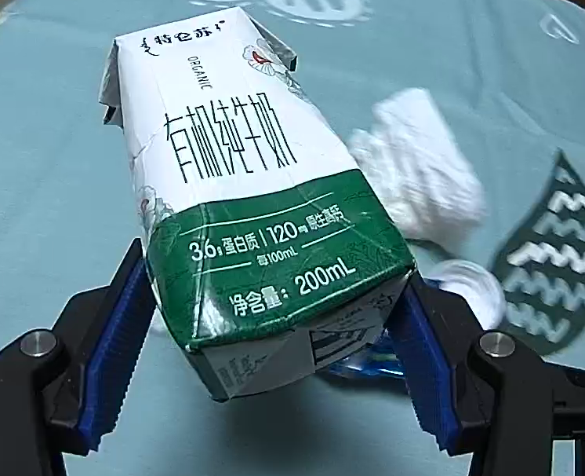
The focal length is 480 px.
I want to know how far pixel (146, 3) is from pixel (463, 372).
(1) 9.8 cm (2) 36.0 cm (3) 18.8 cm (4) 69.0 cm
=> 2
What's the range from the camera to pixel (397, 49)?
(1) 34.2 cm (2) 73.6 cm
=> 1
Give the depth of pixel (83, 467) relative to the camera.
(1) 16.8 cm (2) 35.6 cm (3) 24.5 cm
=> 1
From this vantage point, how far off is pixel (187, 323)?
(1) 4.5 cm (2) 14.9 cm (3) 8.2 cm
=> 3
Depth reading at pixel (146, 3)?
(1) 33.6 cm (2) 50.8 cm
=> 1
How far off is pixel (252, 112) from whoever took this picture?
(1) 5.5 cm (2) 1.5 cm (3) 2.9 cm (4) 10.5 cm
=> 4
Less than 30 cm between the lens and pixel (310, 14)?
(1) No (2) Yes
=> 1
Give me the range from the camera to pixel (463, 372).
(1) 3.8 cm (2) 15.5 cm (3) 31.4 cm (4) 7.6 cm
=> 4
